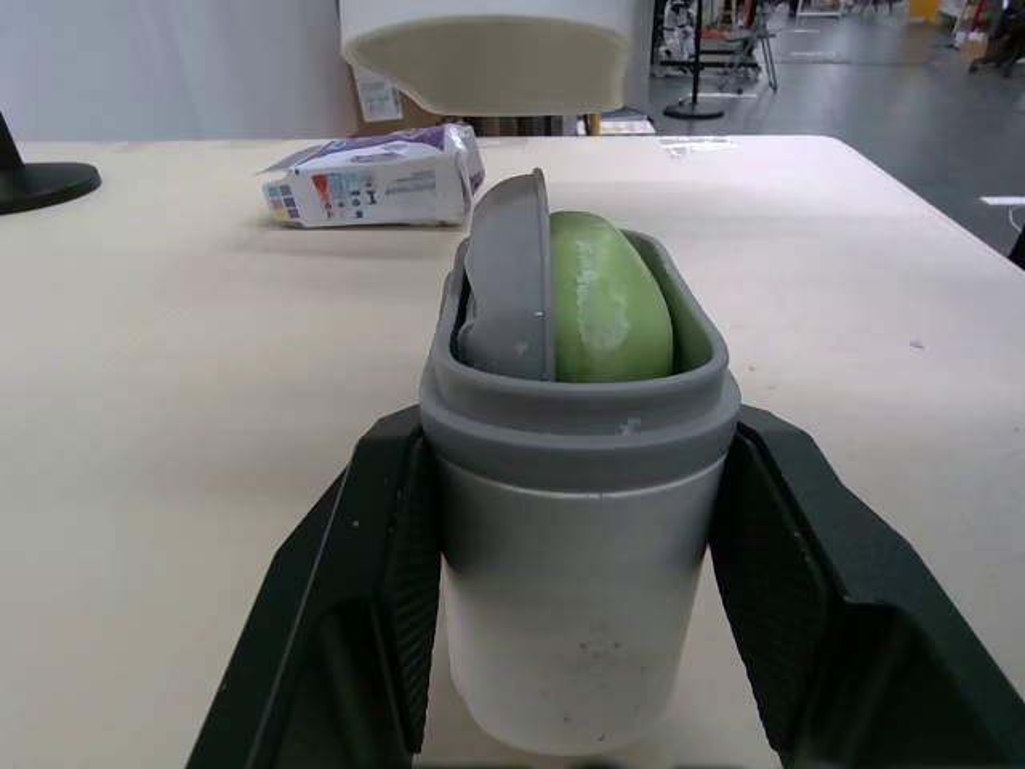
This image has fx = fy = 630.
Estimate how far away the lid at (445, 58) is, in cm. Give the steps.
Actual size ≈ 4.2 cm
Endpoints: (345, 58), (630, 58)
Size in the image = 630 − 345 = 285 px
Depth = focal length × actual size / size in the image = 630 × 4.2 / 285 = 9.3 cm
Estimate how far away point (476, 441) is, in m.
0.073
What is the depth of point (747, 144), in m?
0.492
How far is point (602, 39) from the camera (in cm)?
8.6
